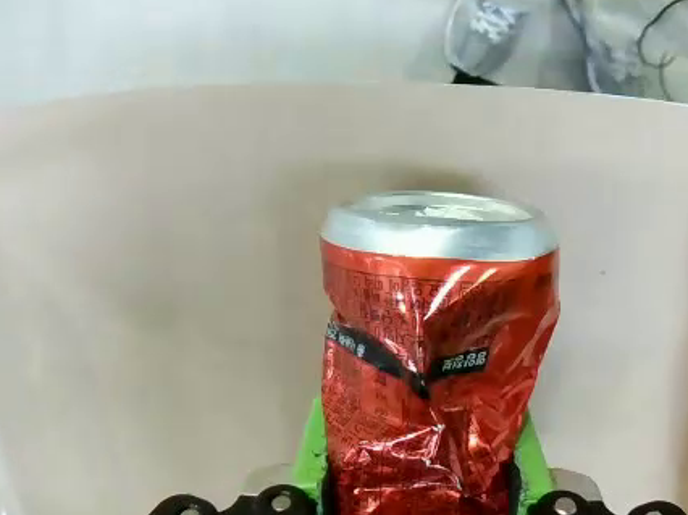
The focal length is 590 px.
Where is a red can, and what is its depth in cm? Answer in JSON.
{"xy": [441, 289], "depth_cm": 10.7}
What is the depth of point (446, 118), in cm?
14.5
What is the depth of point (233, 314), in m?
0.16
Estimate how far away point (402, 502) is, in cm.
11.9
